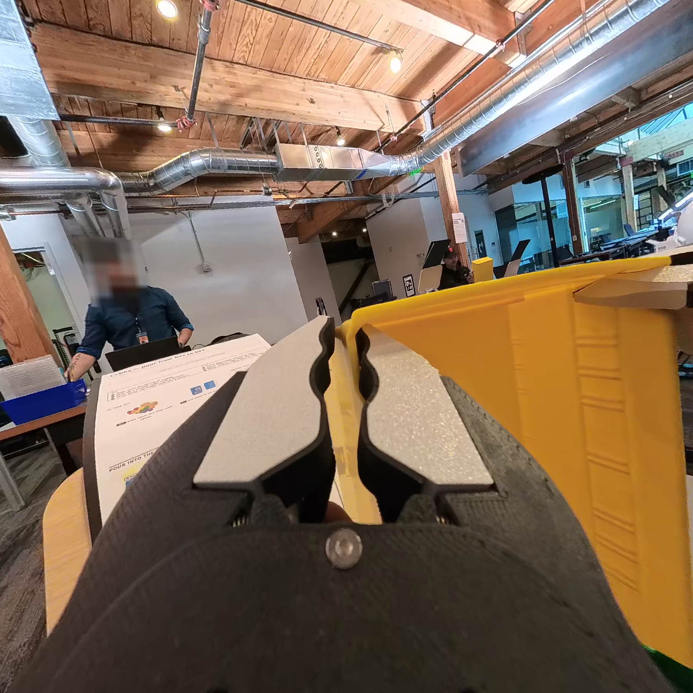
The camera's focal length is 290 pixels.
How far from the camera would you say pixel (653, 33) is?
roughly 260.9 cm
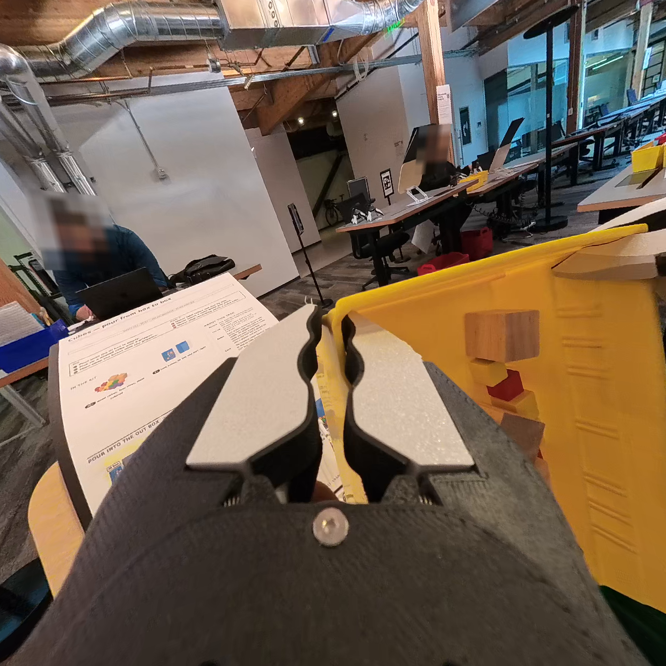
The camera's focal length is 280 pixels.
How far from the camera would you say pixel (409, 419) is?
roughly 7.3 cm
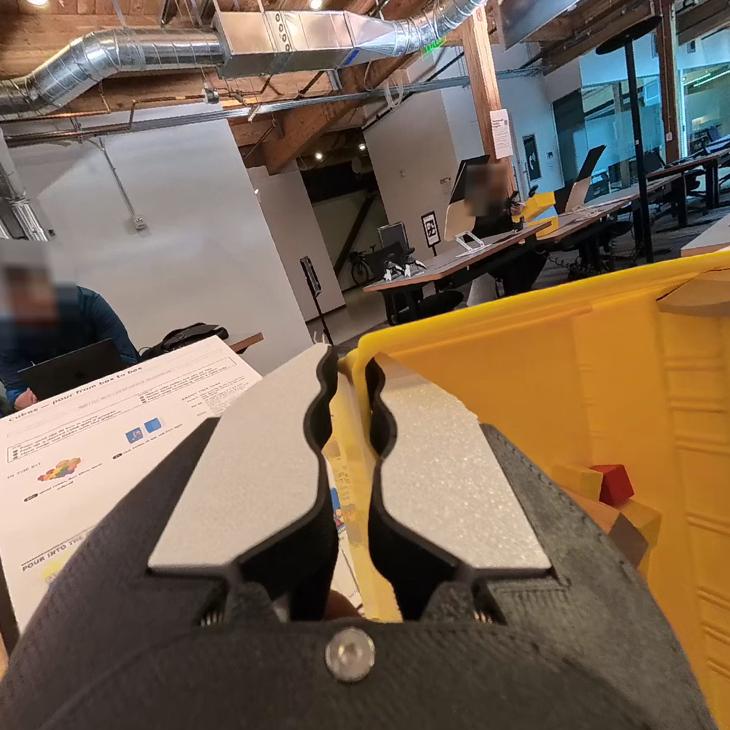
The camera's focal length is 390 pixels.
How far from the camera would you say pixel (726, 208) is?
roughly 495.6 cm
